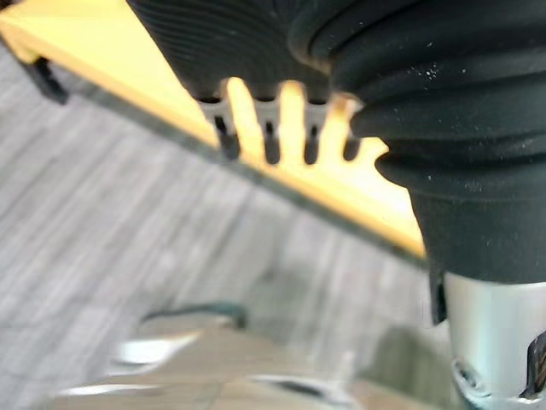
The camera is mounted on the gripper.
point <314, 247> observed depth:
59.9 cm
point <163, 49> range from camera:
8.4 cm
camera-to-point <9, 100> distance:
53.2 cm
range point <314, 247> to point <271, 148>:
46.5 cm
